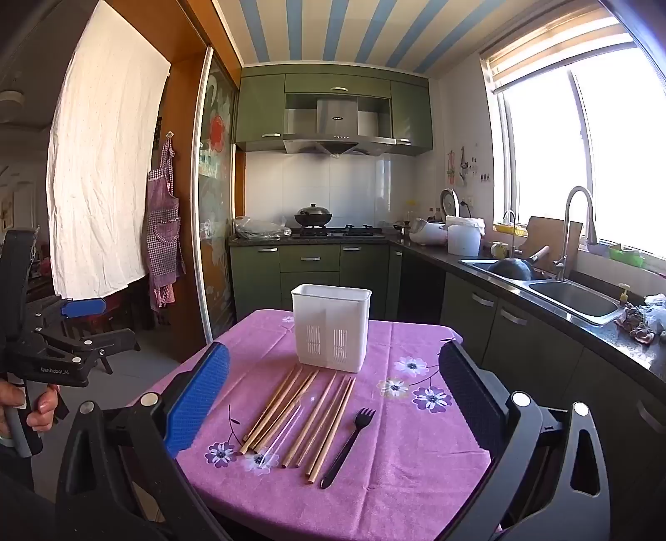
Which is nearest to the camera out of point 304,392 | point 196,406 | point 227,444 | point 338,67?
point 196,406

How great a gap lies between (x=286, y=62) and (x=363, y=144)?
42.25 inches

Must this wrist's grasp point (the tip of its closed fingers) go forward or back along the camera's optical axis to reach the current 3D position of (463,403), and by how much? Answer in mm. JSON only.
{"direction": "back", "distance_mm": 49}

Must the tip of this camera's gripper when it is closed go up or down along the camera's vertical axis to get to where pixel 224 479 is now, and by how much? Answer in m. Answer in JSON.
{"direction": "down", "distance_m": 0.227}

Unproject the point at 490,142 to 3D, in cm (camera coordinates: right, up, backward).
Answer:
(111.0, 91.8, -135.3)

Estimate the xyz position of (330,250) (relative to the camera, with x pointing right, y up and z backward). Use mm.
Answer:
(0, 188, -2010)

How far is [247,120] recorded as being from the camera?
5.997 ft

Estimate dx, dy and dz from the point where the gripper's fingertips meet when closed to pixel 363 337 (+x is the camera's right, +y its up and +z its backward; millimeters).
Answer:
(60, -79, -334)

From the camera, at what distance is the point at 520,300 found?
25.56 inches

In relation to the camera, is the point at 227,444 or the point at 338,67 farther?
the point at 338,67

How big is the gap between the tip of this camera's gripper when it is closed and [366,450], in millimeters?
272

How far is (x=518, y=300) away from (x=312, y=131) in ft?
7.627

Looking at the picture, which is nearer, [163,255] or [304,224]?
[163,255]

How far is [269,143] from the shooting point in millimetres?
2021

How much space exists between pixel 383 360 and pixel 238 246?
1.686 m

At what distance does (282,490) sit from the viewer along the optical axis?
228 millimetres

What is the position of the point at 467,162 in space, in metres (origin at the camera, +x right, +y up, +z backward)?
(1.070, 0.883, -1.667)

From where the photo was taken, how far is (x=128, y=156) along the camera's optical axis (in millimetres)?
935

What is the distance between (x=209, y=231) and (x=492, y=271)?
1.676 meters

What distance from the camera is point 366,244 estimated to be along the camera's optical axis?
2.020m

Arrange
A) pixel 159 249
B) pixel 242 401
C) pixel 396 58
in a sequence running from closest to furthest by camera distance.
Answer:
pixel 242 401 < pixel 159 249 < pixel 396 58

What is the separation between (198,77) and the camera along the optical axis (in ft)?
3.566

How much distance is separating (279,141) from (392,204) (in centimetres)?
128.7

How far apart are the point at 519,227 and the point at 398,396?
1387 mm

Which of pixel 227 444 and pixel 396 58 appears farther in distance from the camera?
pixel 396 58

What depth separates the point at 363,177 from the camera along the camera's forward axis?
2.434m

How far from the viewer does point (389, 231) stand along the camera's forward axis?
237.5cm
